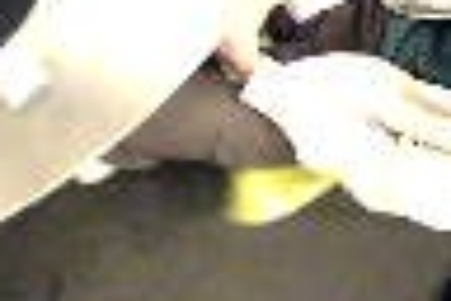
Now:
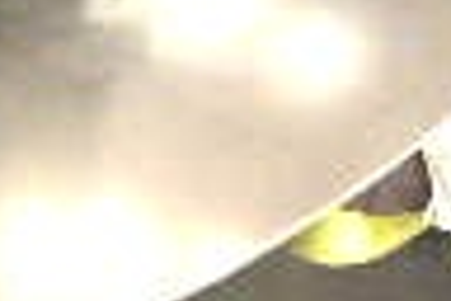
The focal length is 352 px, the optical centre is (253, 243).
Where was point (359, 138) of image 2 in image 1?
[120, 113]
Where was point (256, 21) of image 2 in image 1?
[67, 86]
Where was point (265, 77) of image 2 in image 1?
[75, 102]
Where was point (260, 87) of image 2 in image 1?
[74, 105]
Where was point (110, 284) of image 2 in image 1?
[39, 177]
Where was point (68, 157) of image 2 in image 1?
[21, 136]
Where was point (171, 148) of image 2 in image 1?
[50, 129]
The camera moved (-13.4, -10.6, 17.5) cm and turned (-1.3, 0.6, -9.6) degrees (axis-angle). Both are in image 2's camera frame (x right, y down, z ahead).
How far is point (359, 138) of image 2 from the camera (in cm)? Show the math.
In image 1: (120, 113)
Lens distortion: too large to triangulate
Depth ≈ 11.2 cm
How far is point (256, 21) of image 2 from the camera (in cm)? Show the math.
In image 1: (67, 86)
Lens distortion: too large to triangulate
Depth ≈ 7.9 cm
